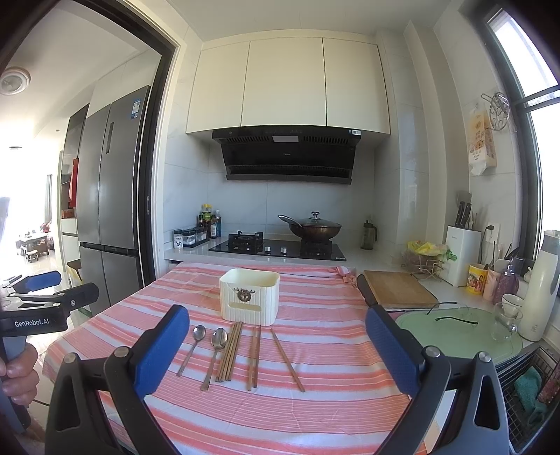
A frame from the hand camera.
Input: The surface at (264, 331) and the surface at (379, 393): distance (mm)?
Output: 338 mm
Input: What's the z-distance of the surface at (138, 212) from the camera (mm)?
Output: 1005 mm
Input: Report the point-to-point distance between the surface at (317, 364) and the surface at (293, 279). Use mm.
Output: 526 mm
